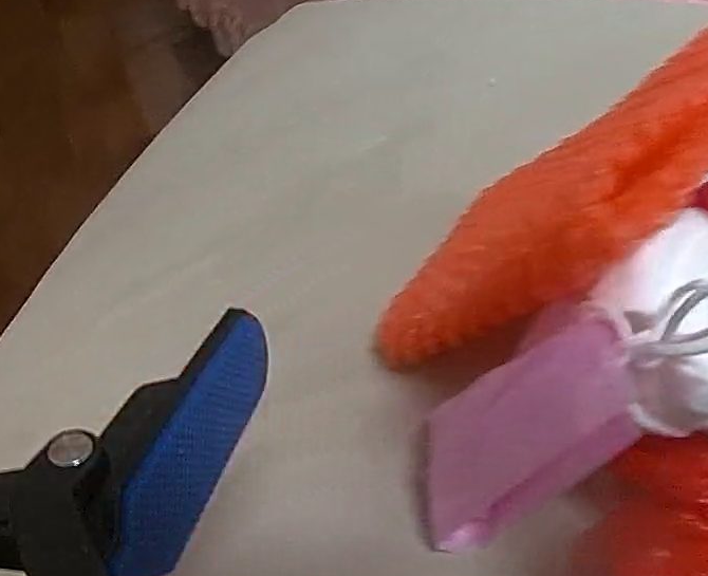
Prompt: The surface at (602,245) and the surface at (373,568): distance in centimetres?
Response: ~11.8 cm

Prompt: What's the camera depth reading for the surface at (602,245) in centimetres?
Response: ~13.0 cm

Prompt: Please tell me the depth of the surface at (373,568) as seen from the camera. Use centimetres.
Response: ~18.3 cm

